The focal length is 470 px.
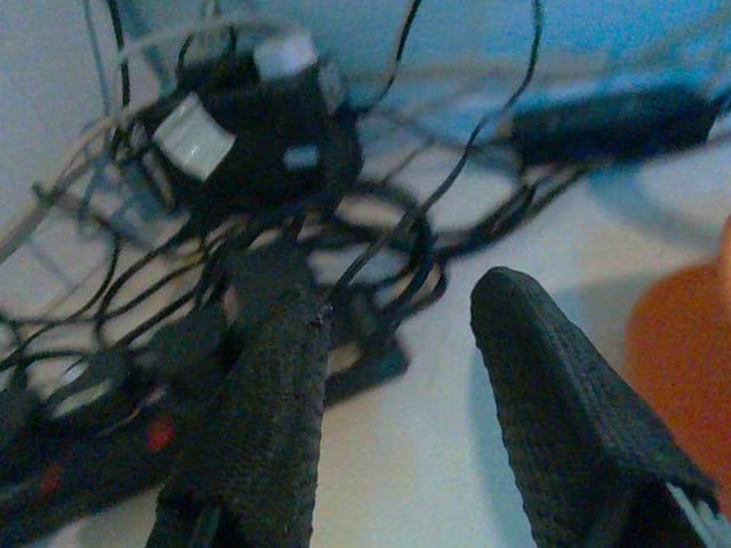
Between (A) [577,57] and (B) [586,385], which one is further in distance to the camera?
(A) [577,57]

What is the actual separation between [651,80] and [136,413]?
40.8cm

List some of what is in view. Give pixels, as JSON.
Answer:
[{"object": "orange plate", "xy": [685, 341]}]

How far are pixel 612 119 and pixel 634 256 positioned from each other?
12.8 cm

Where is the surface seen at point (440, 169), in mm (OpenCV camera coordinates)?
(59, -90, 387)

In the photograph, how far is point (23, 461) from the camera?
21.4 centimetres

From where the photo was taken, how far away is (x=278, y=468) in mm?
61

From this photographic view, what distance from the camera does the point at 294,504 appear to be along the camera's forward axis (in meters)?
0.07

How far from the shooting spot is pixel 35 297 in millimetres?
349

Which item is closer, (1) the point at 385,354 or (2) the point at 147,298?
(1) the point at 385,354

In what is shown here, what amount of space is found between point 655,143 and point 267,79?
284 millimetres

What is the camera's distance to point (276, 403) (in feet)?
0.22

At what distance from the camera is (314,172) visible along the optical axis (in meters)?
0.36

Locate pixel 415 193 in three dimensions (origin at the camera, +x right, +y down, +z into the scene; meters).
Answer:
(0.036, -0.068, 0.372)

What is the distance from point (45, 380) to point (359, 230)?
8.33 inches

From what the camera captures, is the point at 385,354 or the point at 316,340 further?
the point at 385,354

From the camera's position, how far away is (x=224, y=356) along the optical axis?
223mm

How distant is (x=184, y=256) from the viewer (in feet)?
1.22
